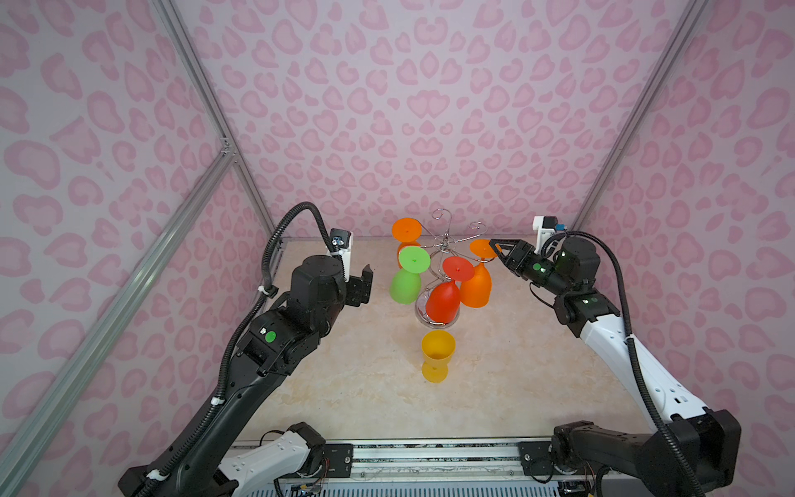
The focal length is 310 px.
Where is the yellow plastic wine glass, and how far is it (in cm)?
(439, 346), 82.0 cm
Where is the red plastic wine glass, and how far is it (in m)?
(443, 299), 0.765 m
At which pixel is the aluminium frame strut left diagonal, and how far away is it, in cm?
(98, 343), 52.6 cm
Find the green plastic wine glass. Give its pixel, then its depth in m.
(405, 283), 0.794 m
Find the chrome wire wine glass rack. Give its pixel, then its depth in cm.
(444, 247), 77.4 cm
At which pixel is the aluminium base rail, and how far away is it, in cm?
(341, 467), 73.8 cm
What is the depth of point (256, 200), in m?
1.09
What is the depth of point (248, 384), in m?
0.40
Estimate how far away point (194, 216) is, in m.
0.76
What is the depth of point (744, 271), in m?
0.65
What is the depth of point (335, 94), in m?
0.86
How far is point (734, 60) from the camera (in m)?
0.65
